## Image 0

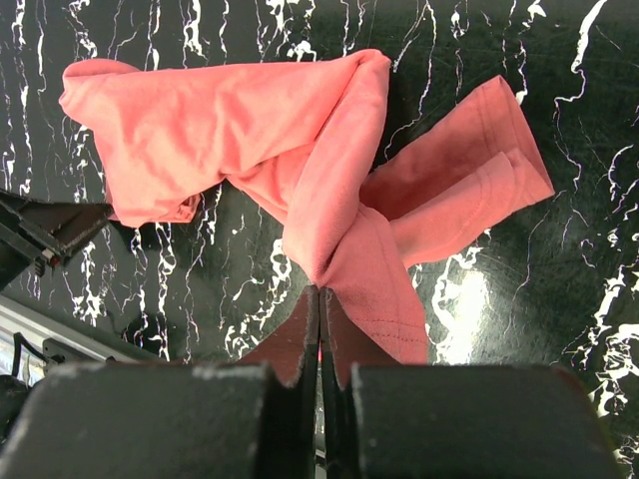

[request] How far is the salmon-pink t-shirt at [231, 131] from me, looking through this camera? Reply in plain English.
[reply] Measured from the camera, the salmon-pink t-shirt at [231, 131] is 34.6 cm away.
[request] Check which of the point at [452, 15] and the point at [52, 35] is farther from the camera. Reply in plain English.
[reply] Between the point at [452, 15] and the point at [52, 35], the more distant from the lens is the point at [52, 35].
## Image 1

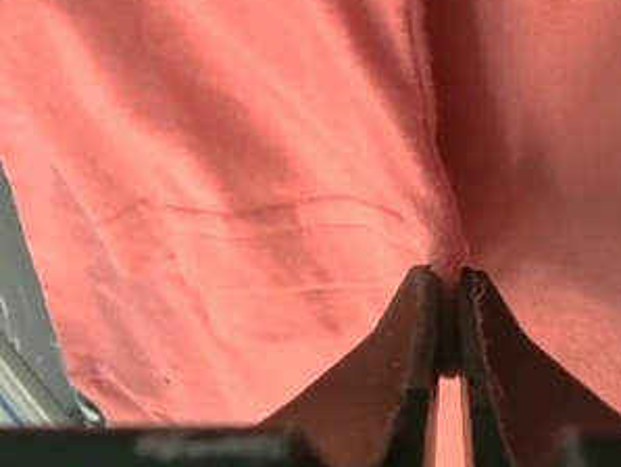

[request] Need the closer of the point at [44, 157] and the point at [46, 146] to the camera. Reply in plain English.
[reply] Weighing the point at [44, 157] against the point at [46, 146] for camera distance, the nearer is the point at [46, 146].
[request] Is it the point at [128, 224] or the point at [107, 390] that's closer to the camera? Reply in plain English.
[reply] Comparing the point at [128, 224] with the point at [107, 390], the nearer to the camera is the point at [128, 224].
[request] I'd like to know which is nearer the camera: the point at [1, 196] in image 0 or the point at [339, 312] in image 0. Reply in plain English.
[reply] Between the point at [1, 196] in image 0 and the point at [339, 312] in image 0, the lens is nearest to the point at [339, 312] in image 0.
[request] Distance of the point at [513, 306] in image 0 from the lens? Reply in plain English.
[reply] The estimated depth of the point at [513, 306] in image 0 from the camera is 32.8 cm.
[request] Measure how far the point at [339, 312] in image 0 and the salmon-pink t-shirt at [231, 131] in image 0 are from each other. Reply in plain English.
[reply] The point at [339, 312] in image 0 and the salmon-pink t-shirt at [231, 131] in image 0 are 27.4 cm apart.
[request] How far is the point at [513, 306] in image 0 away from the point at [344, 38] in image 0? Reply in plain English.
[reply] From the point at [513, 306] in image 0 to the point at [344, 38] in image 0 it is 27.5 cm.
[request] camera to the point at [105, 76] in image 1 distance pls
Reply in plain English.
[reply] From where the picture was taken, the point at [105, 76] in image 1 is about 21.9 cm away.
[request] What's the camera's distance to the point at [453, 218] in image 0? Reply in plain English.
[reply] From where the picture was taken, the point at [453, 218] in image 0 is about 28.2 cm away.
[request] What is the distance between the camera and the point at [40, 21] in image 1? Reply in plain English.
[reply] The point at [40, 21] in image 1 is at a depth of 23.0 cm.
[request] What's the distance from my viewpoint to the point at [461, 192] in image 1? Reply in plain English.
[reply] The point at [461, 192] in image 1 appears at a camera distance of 16.0 cm.
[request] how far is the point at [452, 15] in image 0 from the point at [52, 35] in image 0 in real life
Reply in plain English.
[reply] The segment joining the point at [52, 35] in image 0 and the point at [452, 15] in image 0 has a length of 48.4 cm.
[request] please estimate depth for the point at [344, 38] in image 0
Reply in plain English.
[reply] The distance between the lens and the point at [344, 38] in image 0 is 34.4 cm.
